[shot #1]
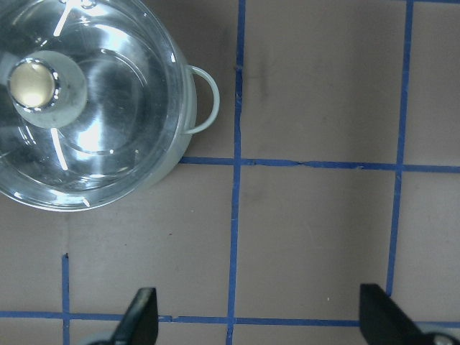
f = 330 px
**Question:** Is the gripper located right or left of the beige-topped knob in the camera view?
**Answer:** right

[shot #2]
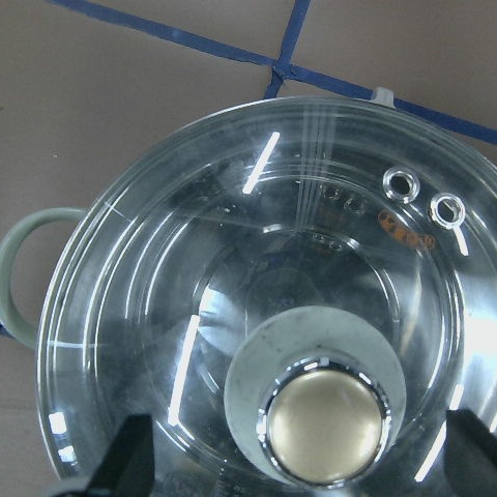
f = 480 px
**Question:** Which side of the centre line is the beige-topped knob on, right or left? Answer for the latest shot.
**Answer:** right

